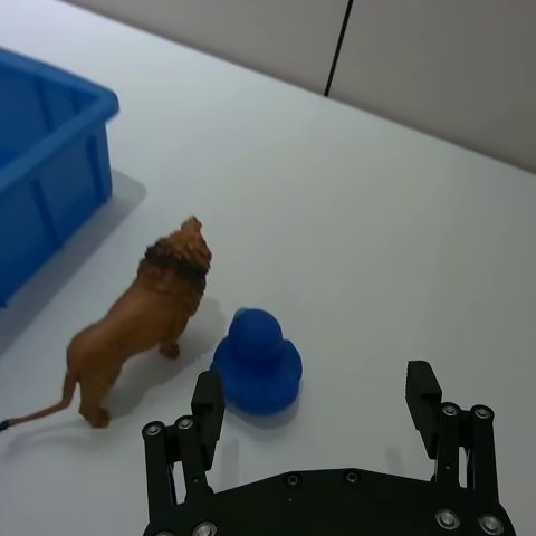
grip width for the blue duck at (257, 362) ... 4.7 centimetres.
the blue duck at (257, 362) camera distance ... 21.9 centimetres.
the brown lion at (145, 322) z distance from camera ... 20.3 centimetres.
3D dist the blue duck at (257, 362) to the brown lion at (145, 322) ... 5.7 centimetres.
